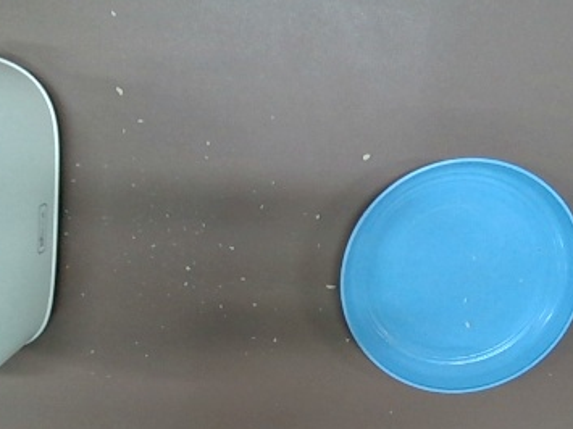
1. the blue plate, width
approximately 0.198 m
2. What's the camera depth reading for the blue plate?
approximately 0.520 m
